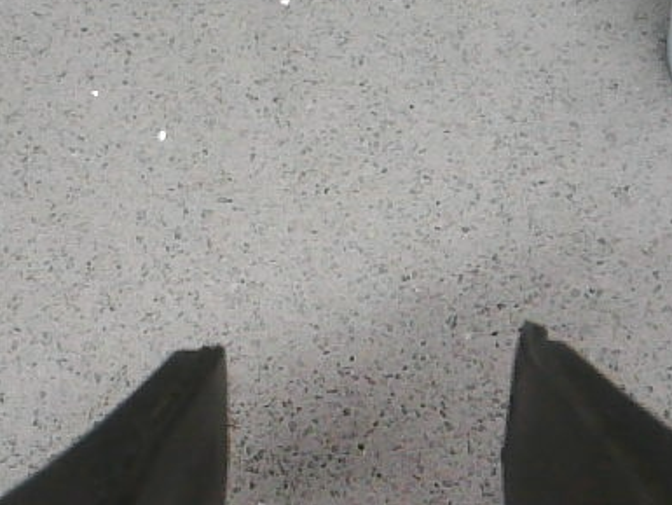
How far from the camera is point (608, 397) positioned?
99 mm

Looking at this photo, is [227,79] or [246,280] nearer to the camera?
[246,280]

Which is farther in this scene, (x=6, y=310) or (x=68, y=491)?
(x=6, y=310)

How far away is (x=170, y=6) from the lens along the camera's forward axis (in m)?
0.39

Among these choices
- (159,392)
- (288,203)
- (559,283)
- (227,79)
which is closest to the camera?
(159,392)

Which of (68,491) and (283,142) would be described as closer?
(68,491)

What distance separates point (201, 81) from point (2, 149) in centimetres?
8.9

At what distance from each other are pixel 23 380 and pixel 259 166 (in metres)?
0.12

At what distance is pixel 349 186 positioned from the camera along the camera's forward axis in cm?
35.2

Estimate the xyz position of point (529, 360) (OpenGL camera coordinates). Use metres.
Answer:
(0.025, -0.014, -0.112)

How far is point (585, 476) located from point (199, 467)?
0.146 ft

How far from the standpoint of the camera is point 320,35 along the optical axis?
0.38 metres

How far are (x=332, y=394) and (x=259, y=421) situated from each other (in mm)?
29

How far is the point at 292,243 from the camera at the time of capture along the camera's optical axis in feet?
1.13

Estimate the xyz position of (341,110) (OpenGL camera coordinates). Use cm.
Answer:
(0.2, 6.1, -36.5)

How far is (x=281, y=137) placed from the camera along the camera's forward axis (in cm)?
36.3

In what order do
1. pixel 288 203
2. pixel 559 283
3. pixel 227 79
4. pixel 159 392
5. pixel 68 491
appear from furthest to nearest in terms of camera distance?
pixel 227 79
pixel 288 203
pixel 559 283
pixel 159 392
pixel 68 491

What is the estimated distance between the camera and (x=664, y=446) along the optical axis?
8.7 centimetres

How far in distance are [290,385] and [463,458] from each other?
69 millimetres

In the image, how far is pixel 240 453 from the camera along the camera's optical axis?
0.32m

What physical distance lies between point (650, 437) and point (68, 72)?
34.5 centimetres

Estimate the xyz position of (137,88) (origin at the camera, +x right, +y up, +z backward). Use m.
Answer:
(-0.088, 0.072, -0.377)

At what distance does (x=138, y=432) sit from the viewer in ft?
0.30
